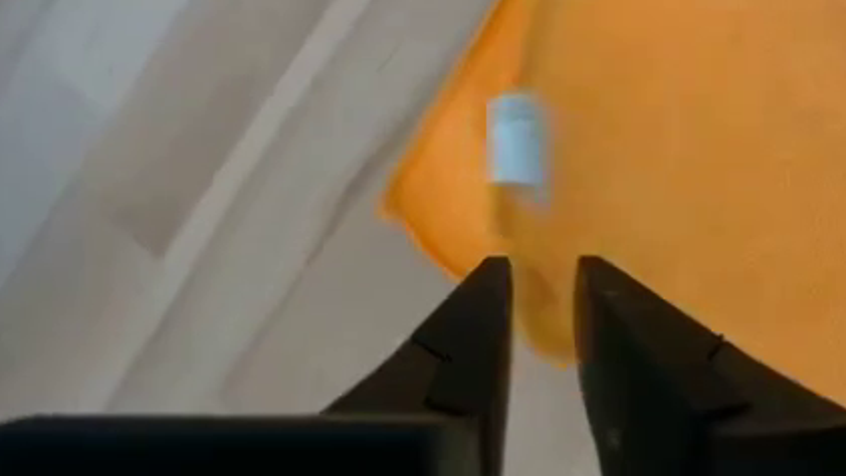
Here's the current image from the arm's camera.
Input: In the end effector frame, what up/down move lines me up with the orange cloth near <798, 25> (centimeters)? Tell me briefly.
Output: 3.4 cm up.
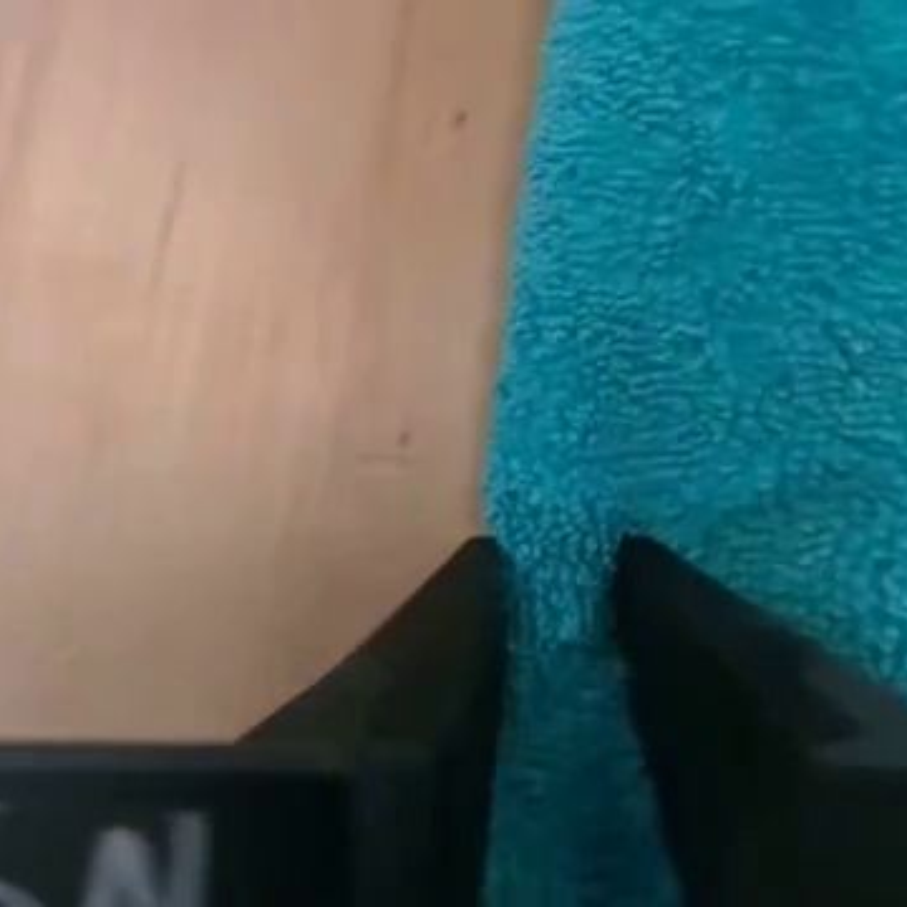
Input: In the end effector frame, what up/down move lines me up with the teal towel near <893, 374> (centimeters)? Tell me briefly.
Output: 2.9 cm up.
